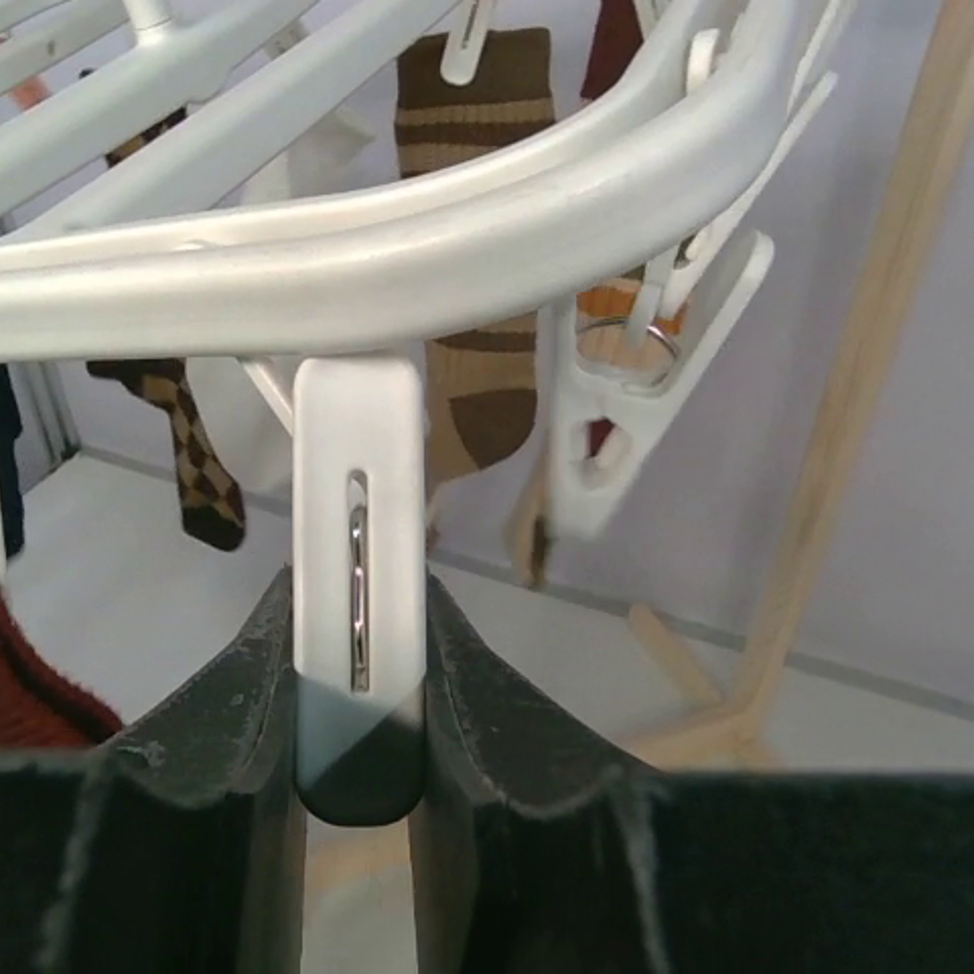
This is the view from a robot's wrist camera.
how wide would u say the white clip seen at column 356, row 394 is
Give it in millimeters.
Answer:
Just about 15 mm.
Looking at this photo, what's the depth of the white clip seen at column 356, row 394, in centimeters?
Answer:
Close to 10.2 cm.
